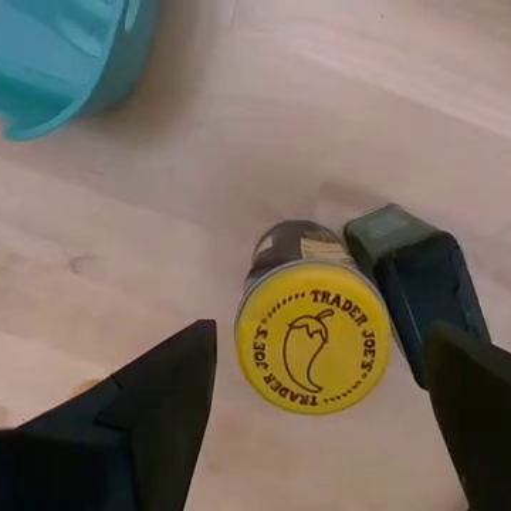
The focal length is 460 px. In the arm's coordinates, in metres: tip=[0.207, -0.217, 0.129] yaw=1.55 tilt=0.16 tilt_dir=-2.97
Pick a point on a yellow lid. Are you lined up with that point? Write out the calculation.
Yellow lid: at (314, 341)
Going straight down, the gripper lands at: (316, 302)
Gap right in the image: about -0.001 m
Gap up in the image: about -0.012 m
Image right, in the arm's axes = (cos(yaw), sin(yaw)) = (cos(1.55), sin(1.55)) = (0.021, 1.000)
Image up, in the arm's axes = (-sin(yaw), cos(yaw)) = (-1.000, 0.021)
Move = gap right * image right + gap up * image up = -0.001 * (0.021, 1.000) + (-0.012) * (-1.000, 0.021) = (0.012, -0.001) m
Goal = tip + move = (0.207, -0.217) + (0.012, -0.001) = (0.219, -0.218) m
Distance to move = sqrt(0.012^2 + (-0.001)^2) = 0.012 m
Lined up (within 0.02 m)? 0.012 < 0.02, so yes
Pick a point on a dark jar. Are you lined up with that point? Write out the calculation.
Dark jar: at (416, 284)
Going straight down, the gripper lands at: (316, 302)
Gap right in the image: about 0.037 m
Gap up in the image: about -0.002 m
Image right, in the arm's axes = (cos(yaw), sin(yaw)) = (cos(1.55), sin(1.55)) = (0.021, 1.000)
Image up, in the arm's axes = (-sin(yaw), cos(yaw)) = (-1.000, 0.021)
Move = gap right * image right + gap up * image up = 0.037 * (0.021, 1.000) + (-0.002) * (-1.000, 0.021) = (0.003, 0.037) m
Goal = tip + move = (0.207, -0.217) + (0.003, 0.037) = (0.210, -0.180) m
Distance to move = sqrt(0.003^2 + 0.037^2) = 0.037 m
Lined up (within 0.02 m)? 0.037 >= 0.02, so no
